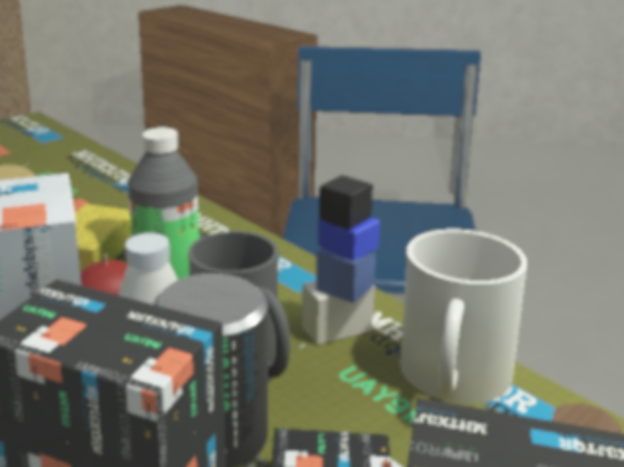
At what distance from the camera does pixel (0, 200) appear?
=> around 439 millimetres
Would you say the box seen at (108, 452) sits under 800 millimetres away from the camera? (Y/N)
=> Y
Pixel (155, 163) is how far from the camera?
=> around 690 millimetres
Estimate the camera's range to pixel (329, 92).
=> around 1923 millimetres
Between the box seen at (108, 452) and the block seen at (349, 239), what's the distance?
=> around 307 millimetres
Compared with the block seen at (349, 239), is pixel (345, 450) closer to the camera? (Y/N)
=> Y
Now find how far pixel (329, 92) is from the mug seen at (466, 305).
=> around 1401 millimetres
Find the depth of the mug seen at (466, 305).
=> around 579 millimetres
